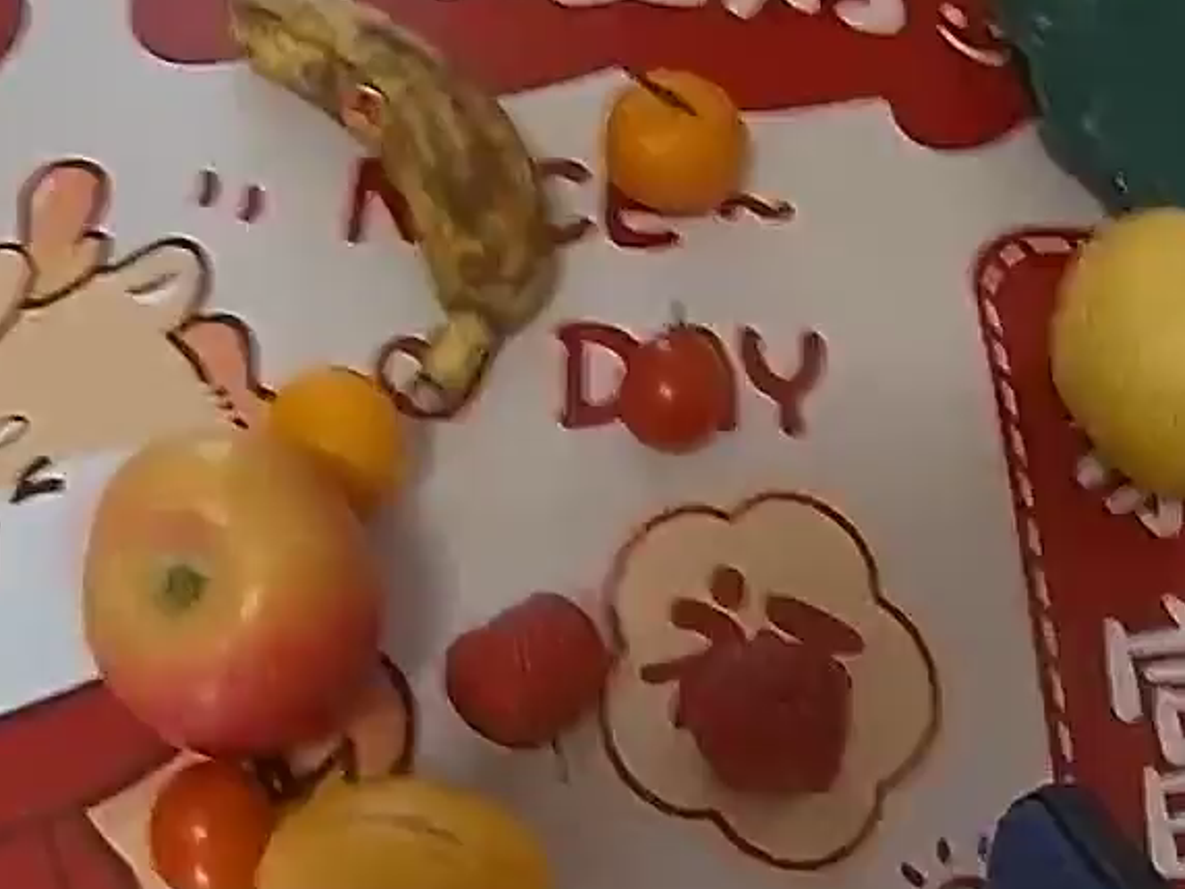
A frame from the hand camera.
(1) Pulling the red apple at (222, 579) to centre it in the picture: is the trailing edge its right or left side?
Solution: left
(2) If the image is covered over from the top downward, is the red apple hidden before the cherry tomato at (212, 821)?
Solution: yes
